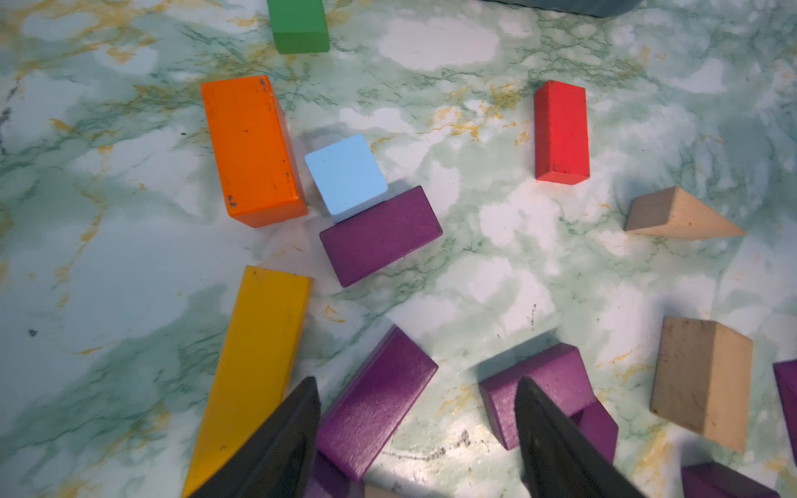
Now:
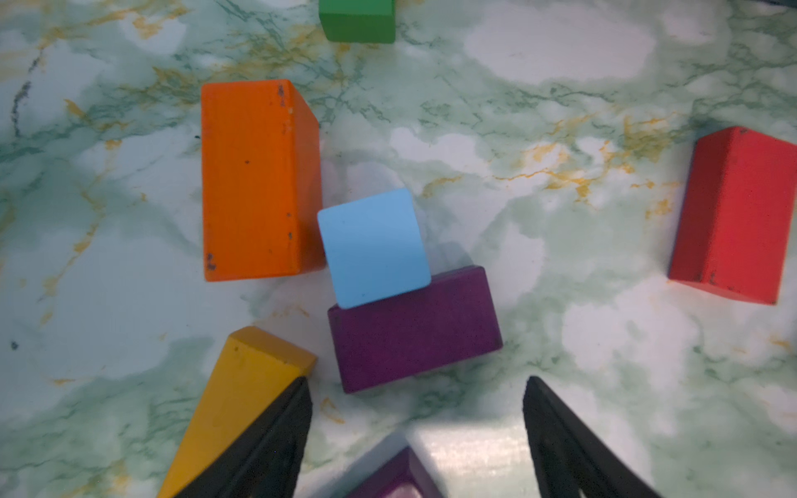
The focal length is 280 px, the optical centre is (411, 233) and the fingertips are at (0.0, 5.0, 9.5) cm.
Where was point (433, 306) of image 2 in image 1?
[393, 214]
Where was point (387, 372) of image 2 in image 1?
[370, 265]
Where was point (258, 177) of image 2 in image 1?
[256, 140]
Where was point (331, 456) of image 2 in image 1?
[339, 348]
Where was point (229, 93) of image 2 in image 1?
[223, 87]
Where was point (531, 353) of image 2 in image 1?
[464, 242]
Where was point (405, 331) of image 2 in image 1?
[377, 235]
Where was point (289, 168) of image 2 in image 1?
[278, 131]
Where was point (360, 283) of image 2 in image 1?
[343, 198]
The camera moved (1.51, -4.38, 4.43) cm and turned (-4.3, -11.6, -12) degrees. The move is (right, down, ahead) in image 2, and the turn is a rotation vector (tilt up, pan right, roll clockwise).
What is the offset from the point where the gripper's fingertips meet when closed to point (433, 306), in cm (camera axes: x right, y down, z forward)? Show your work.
Same point in image 1: (393, 214)
Lens distortion: small
Corrected for the turn = (393, 214) rotated by (4.3, 11.6, 12) degrees = (456, 195)
Shift in y = 195 - 306 = -111 px
Pixels from centre = 195 - 233 = -38 px
Depth = (focal length * move down - pixels from centre * move ahead) / shift = (280 * (-4.38) - (-38) * 4.43) / (-111) = (-1226.4 - (-168.34)) / (-111) = -1058.06 / (-111) = 9.5 cm
Right of the camera: about 0.8 cm
Down from the camera: about 2.3 cm
From the fingertips = (right, down, depth) - fingertips = (0.8, 2.3, 9.5) - (0.0, 5.0, 9.5) = (0.8, -2.7, 0.0) cm
Between the fingers? no
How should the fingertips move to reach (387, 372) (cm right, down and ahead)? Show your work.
Same point in image 1: (370, 265)
Lens distortion: small
Corrected for the turn = (370, 265) rotated by (4.3, 11.6, 12) degrees = (423, 241)
Shift in y = 241 - 372 = -131 px
Pixels from centre = 241 - 233 = 8 px
Depth = (focal length * move down - pixels from centre * move ahead) / shift = (280 * (-4.38) - 8 * 4.43) / (-131) = (-1226.4 - 35.44) / (-131) = -1261.84 / (-131) = 9.6 cm
Right of the camera: about -0.8 cm
Down from the camera: about 4.5 cm
From the fingertips = (right, down, depth) - fingertips = (-0.8, 4.5, 9.6) - (0.0, 5.0, 9.5) = (-0.8, -0.5, 0.1) cm
Between the fingers? yes
